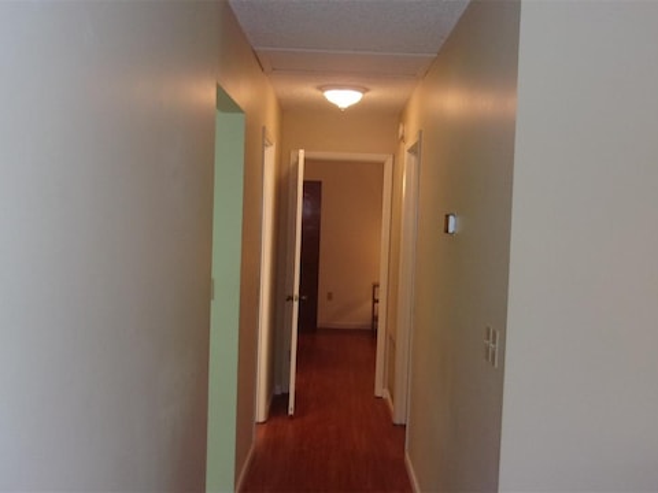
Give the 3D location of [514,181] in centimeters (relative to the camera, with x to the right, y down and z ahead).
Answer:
(51, -18, 166)

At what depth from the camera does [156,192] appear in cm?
160

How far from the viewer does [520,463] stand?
172 centimetres

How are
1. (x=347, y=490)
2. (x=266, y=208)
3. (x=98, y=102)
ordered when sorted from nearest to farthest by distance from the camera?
(x=98, y=102), (x=347, y=490), (x=266, y=208)

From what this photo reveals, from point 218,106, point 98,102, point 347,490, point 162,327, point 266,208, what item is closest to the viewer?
point 98,102

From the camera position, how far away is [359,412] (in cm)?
450

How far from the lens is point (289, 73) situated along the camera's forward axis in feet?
11.6

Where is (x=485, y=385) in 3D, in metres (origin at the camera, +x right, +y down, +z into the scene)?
(0.50, 0.44, 1.90)

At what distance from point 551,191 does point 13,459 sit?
140cm

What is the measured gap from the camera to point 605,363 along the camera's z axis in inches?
67.0

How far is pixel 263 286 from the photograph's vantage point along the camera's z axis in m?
4.03

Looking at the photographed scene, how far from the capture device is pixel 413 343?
11.8 feet

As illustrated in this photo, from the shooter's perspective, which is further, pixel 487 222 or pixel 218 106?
pixel 218 106

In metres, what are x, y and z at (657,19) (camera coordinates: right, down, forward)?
(0.91, -0.63, 1.65)

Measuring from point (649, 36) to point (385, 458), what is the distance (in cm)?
284

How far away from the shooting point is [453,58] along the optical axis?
2.60 m

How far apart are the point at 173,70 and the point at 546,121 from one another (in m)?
1.03

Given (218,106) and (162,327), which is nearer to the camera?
(162,327)

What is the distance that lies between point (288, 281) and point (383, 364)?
1.03 meters

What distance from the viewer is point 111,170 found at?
1.29 m

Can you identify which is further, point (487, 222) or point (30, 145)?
point (487, 222)

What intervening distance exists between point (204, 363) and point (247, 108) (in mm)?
1275

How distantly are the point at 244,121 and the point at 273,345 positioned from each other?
7.56 ft
